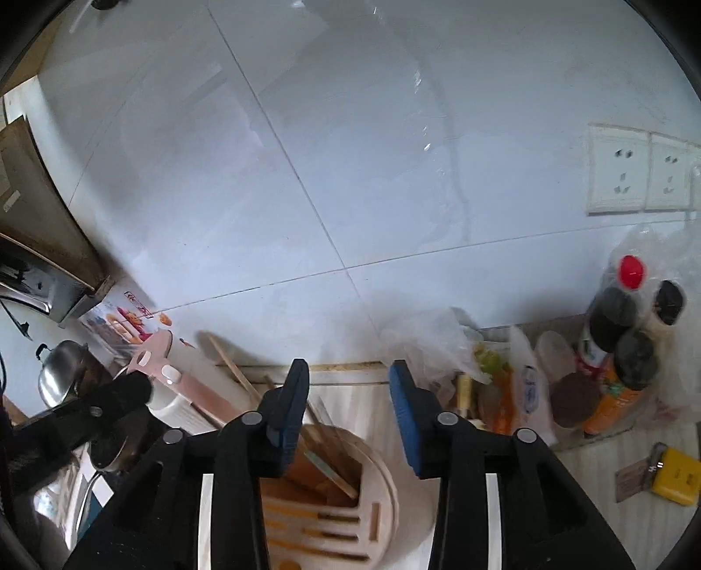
<question>Q: distance between point (212, 256) and point (466, 123) in mm? Leave out the unit.</question>
<answer>307</answer>
<question>What's the depth of point (163, 194) in this frame in mm? Leave out the unit.</question>
<answer>236</answer>
<question>Depth reading at point (466, 123) in mm? Leave out the unit.</question>
<answer>156</answer>
<question>From the camera's point of view, is point (143, 163) or point (424, 434) farther away?</question>
<answer>point (143, 163)</answer>
<question>camera to point (358, 385) distance pls
(in mm) Leave out the unit.</question>
<answer>451</answer>
<question>I'd like the distance from the camera to point (201, 356). (in mm) Leave out the unit.</question>
<answer>405</answer>
<question>Measure the straight-line distance from point (201, 356) to point (358, 385). (in mm) Leave out the unit.</question>
<answer>279</answer>
